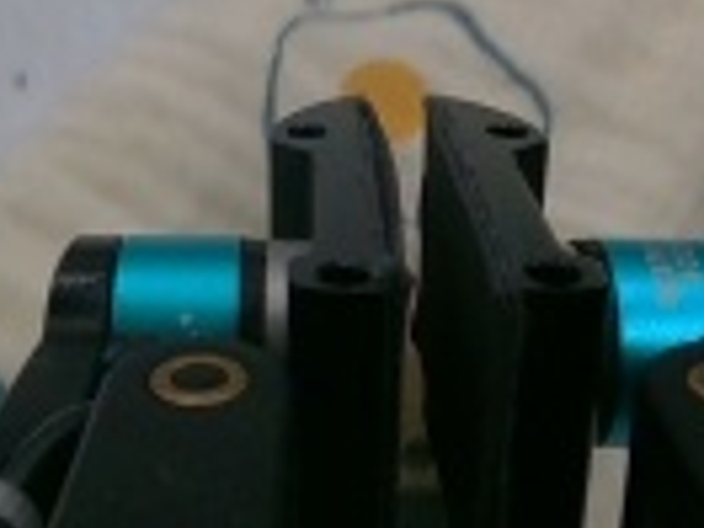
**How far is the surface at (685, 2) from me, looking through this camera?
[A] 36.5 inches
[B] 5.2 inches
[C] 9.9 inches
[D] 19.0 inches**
B

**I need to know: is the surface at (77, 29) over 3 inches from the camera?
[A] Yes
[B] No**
A

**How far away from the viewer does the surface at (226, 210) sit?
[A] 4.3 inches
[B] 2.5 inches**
A

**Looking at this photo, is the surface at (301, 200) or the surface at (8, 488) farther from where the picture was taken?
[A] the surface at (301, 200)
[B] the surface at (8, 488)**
A

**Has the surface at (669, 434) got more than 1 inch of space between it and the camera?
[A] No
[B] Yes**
B

